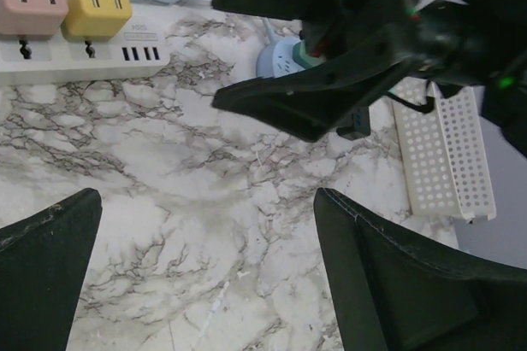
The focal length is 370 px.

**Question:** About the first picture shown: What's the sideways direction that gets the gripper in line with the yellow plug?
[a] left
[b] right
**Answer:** [a]

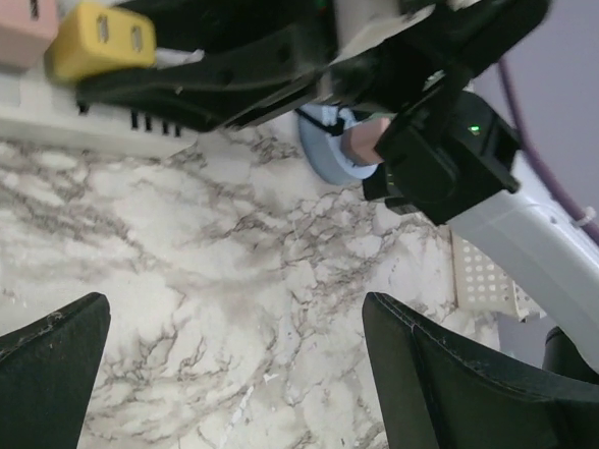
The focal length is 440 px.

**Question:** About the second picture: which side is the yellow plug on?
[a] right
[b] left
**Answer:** [b]

